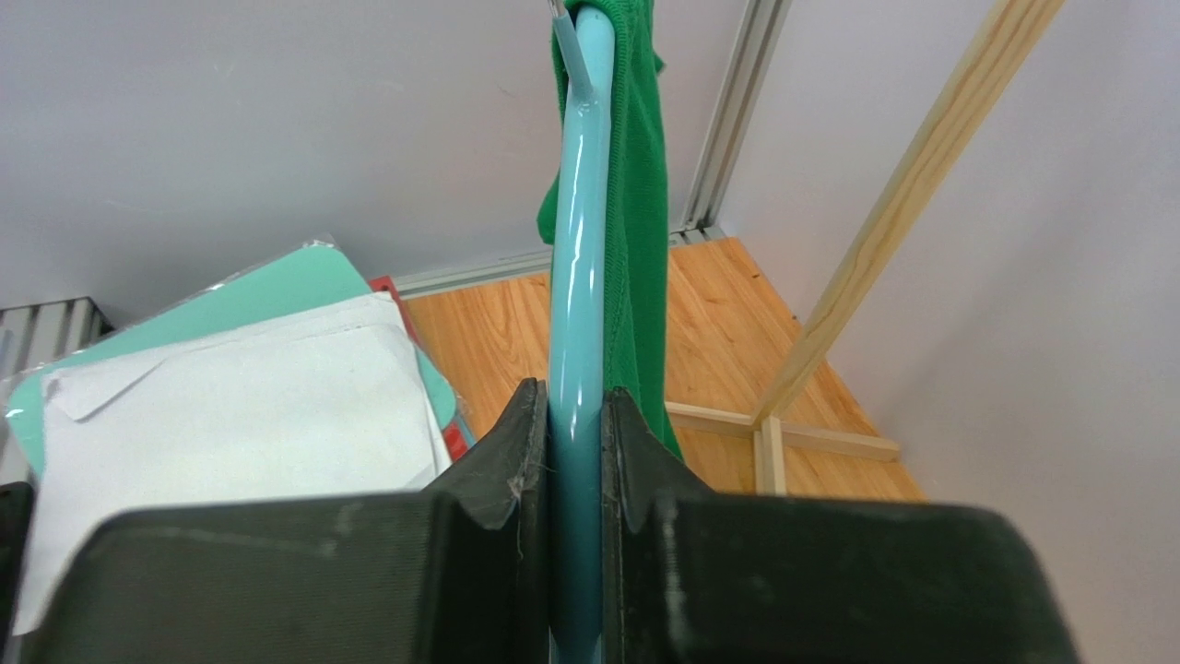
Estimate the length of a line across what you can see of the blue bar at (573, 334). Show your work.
True span ≈ 1.1 cm
Edges: (550, 334), (602, 335)
Span in the image = √((602 − 550)² + (335 − 334)²) = 52 px
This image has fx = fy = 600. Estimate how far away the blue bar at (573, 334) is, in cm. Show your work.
Distance from the camera = focal length × true span / span in the image = 600 × 1.1 / 52 = 12.7 cm
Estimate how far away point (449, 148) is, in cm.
63.2
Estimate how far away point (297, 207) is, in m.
0.62
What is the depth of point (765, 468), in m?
0.54
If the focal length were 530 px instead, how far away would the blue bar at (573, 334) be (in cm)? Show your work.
Distance from the camera = focal length × true span / span in the image = 530 × 1.1 / 52 = 11.2 cm
